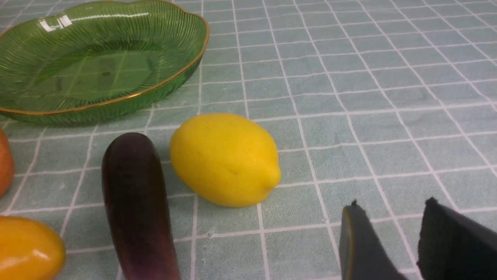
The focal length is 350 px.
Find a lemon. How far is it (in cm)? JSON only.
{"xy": [225, 159], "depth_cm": 23.2}
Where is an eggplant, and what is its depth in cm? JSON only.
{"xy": [136, 202], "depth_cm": 21.6}
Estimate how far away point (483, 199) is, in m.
0.267
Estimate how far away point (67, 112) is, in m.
0.311
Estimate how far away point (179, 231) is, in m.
0.260
